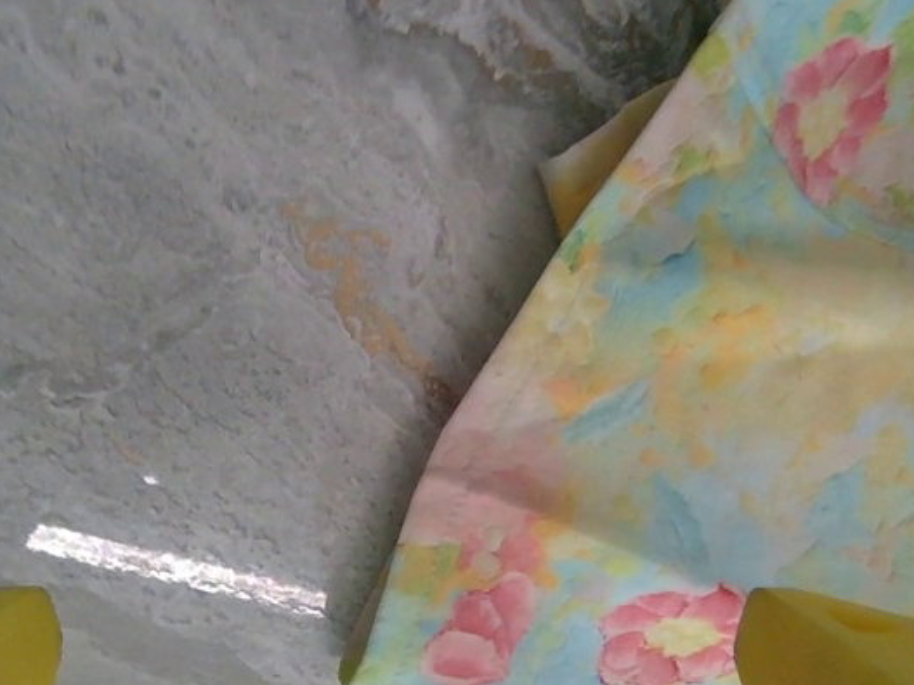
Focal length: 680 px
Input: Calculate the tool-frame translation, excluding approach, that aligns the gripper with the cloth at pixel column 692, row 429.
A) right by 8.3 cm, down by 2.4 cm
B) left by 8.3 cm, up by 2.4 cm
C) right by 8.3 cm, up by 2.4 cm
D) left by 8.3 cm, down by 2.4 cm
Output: A)
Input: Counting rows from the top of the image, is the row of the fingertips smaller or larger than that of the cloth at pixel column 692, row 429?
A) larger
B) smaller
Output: A)
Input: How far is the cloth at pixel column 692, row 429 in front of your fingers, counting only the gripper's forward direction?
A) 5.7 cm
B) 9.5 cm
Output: B)
